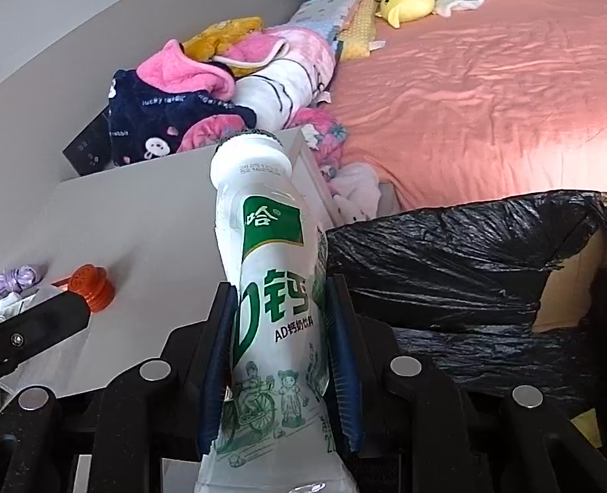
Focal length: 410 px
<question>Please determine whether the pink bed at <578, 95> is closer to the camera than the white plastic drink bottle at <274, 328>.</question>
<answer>no</answer>
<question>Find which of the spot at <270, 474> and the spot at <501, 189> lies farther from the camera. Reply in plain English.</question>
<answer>The spot at <501, 189> is more distant.</answer>
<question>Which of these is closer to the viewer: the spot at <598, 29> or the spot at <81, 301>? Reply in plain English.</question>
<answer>The spot at <81, 301> sits closer.</answer>
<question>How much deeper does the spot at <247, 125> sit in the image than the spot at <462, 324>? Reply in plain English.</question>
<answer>Around 17.6cm, I think.</answer>
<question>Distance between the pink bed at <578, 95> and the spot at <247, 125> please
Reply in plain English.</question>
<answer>70.1cm or so.</answer>
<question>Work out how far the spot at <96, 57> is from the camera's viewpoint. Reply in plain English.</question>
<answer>The spot at <96, 57> sits about 70.1cm away.</answer>
